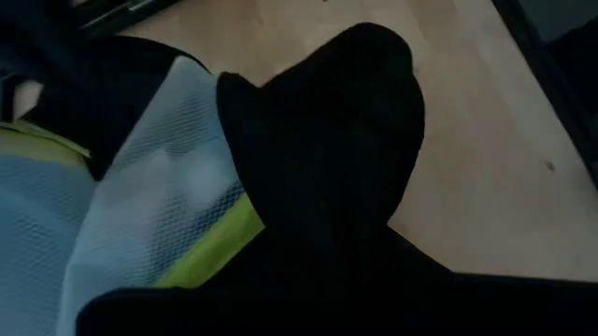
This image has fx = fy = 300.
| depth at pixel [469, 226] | 28.6 cm |
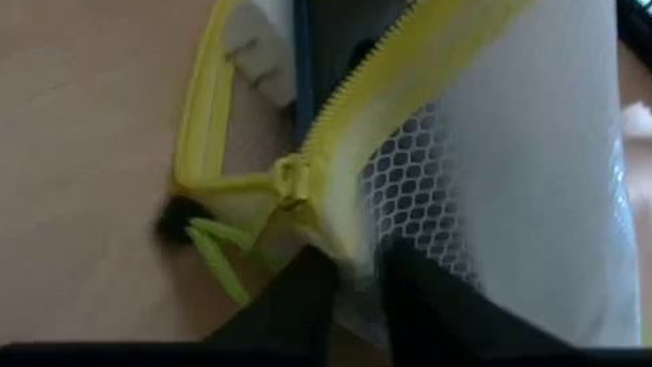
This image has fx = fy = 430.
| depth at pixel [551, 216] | 12.1 cm |
